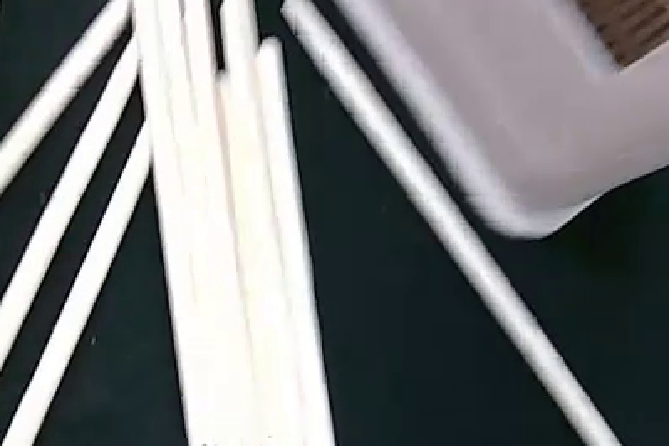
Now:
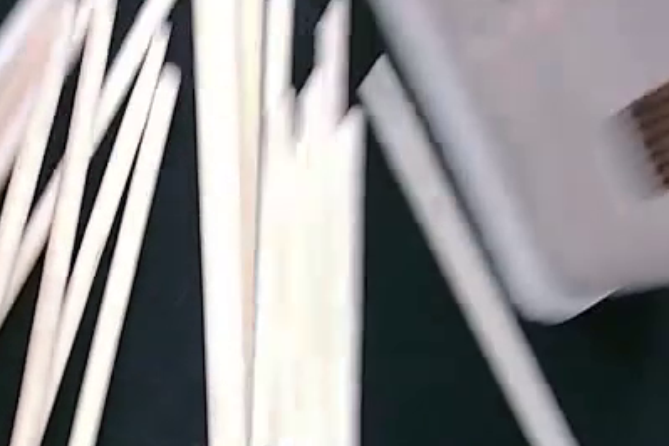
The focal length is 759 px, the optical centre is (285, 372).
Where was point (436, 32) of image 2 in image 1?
out of view
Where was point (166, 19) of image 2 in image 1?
out of view
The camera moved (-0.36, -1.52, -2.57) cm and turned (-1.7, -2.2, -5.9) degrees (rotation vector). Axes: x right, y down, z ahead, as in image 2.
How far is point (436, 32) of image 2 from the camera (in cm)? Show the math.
Same point in image 1: out of view, so can't triangulate
Depth by eye ≈ 21.1 cm
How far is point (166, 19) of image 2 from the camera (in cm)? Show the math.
Same point in image 1: out of view, so can't triangulate
Depth by eye ≈ 20.5 cm
